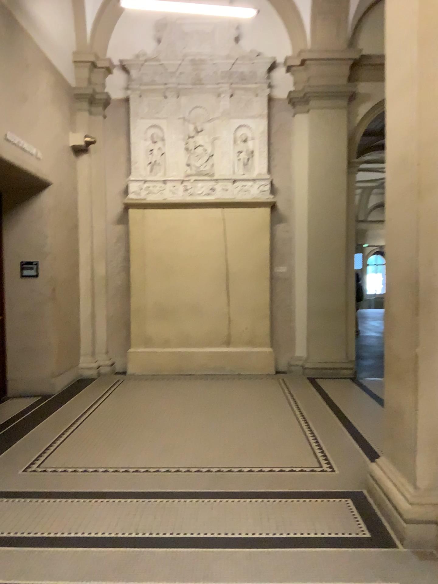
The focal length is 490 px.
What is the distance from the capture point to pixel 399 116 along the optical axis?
110 inches

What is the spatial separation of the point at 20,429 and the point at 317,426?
112 inches

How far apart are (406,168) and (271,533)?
2233 mm

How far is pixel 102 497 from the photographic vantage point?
3281 mm

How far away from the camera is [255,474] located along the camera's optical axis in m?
3.60

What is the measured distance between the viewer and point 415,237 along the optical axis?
2.77m

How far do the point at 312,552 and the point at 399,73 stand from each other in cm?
276

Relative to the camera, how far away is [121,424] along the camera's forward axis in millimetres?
4797

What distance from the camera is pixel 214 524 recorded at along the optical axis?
9.58 ft

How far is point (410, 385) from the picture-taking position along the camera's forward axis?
278cm

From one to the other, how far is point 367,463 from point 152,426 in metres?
2.10

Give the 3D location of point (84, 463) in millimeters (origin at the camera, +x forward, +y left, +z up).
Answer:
(3861, 1078, -1375)

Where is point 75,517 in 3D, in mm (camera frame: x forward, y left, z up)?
(3014, 898, -1414)

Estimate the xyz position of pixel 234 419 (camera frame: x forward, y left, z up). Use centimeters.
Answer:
(496, -15, -132)

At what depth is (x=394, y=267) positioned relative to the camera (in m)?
2.88

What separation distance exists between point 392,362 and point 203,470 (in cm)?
169

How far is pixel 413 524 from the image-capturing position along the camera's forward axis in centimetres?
270

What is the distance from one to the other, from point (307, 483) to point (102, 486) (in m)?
1.46
